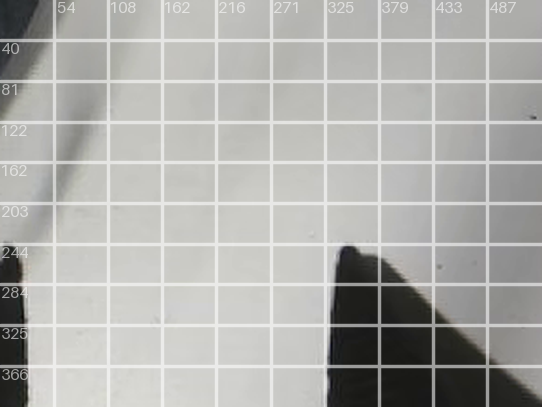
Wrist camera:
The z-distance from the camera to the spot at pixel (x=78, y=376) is 39.1 cm.
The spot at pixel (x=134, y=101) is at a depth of 39.0 cm.
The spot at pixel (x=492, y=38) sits 39.4 cm from the camera.
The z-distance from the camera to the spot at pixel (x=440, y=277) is 39.6 cm.
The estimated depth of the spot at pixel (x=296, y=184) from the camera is 39.3 cm.
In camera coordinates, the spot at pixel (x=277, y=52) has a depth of 39.2 cm.
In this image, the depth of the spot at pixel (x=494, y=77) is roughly 39.5 cm.
